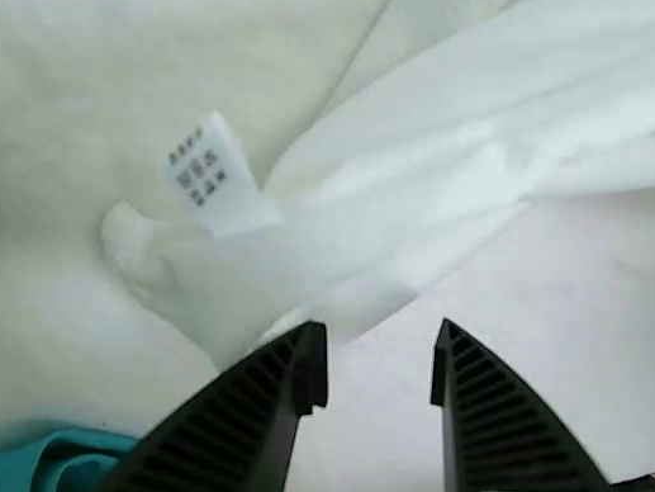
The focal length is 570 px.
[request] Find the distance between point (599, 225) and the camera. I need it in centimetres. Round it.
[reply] 15
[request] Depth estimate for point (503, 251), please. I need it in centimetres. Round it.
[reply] 15
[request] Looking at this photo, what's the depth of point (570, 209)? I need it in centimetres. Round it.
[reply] 15
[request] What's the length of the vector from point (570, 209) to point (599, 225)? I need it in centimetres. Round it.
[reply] 1
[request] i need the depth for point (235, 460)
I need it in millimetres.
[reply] 97
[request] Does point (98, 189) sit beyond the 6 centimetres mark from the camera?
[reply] Yep
